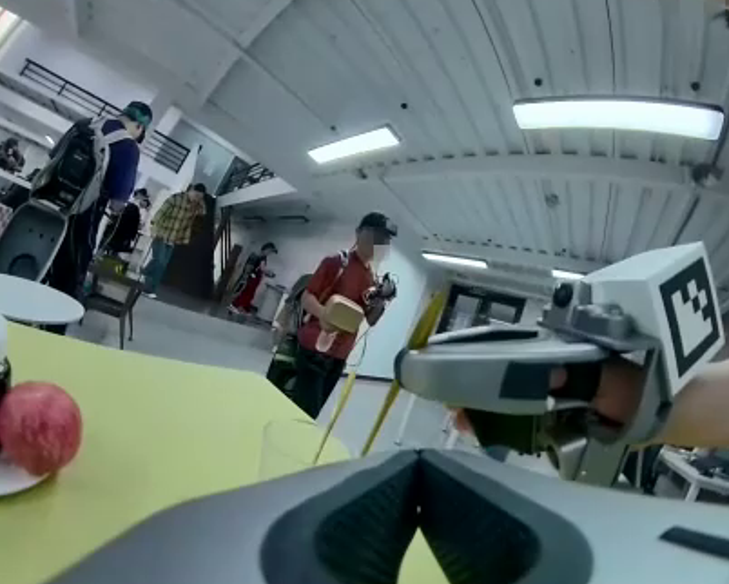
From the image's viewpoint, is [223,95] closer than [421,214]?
Yes

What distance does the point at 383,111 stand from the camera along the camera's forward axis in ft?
6.69

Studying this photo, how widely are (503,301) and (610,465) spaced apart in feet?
13.61

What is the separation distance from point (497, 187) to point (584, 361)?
264.5 centimetres

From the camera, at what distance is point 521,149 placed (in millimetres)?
1739

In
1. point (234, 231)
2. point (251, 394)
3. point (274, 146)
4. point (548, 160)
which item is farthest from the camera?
point (234, 231)

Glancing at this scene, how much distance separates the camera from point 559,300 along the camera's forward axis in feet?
0.50

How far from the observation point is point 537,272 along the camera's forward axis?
3256 millimetres

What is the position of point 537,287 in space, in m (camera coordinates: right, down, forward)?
(2.496, -0.107, 3.479)

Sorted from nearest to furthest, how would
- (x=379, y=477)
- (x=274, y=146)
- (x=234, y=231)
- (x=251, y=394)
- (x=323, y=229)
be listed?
(x=379, y=477) → (x=251, y=394) → (x=274, y=146) → (x=323, y=229) → (x=234, y=231)

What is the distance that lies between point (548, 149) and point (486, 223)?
4.667ft

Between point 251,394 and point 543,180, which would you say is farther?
point 543,180

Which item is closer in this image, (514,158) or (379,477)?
(379,477)

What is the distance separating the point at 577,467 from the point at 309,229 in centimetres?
479.4

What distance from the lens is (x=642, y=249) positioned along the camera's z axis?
6.104 ft

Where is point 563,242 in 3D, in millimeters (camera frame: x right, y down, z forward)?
(2177, -610, 2548)

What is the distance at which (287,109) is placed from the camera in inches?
96.35

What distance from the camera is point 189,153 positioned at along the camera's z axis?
476.8 cm

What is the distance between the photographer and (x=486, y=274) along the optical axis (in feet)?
12.57

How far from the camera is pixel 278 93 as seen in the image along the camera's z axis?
2240mm

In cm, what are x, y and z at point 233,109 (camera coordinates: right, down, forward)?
(-148.8, -199.3, 268.8)

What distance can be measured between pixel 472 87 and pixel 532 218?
5.076ft

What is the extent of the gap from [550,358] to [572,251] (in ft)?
11.24
